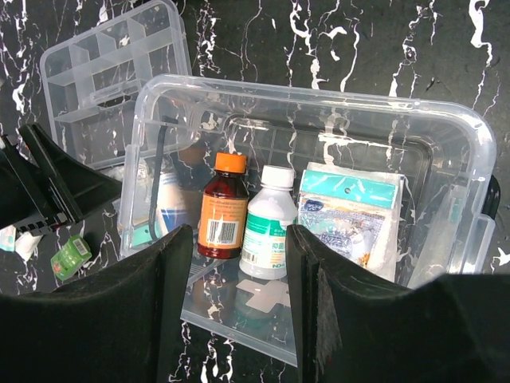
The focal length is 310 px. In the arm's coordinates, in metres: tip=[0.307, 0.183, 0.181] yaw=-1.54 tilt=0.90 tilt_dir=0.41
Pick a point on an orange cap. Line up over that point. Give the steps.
Orange cap: at (227, 163)
Going straight down, the gripper lands at: (308, 204)
Offset right in the picture ≈ -0.073 m
Offset up in the picture ≈ 0.037 m
Picture right, in the arm's axes = (cos(yaw), sin(yaw)) = (cos(-1.54), sin(-1.54)) = (0.031, -1.000)
Picture up, in the arm's axes = (-sin(yaw), cos(yaw)) = (1.000, 0.031)
Move = offset right × picture right + offset up × picture up = -0.073 × (0.031, -1.000) + 0.037 × (1.000, 0.031) = (0.035, 0.074) m
Target = tip + move = (0.307, 0.183) + (0.035, 0.074) = (0.342, 0.257) m
Length of the move = √(0.035² + 0.074²) = 0.082 m
Lined up already (within 0.02 m)? 0.082 ≥ 0.02, so no
